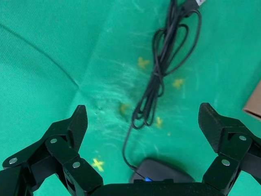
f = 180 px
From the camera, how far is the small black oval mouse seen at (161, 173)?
Around 25.6 cm.
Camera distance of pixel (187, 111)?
25.1 cm or so.
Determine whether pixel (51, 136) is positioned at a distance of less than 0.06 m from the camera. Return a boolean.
false
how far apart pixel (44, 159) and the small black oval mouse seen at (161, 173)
Best guess: 20.0 cm.
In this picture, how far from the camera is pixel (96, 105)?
It's 21.6 cm away.
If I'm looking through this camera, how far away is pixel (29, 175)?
It's about 8.7 cm away.
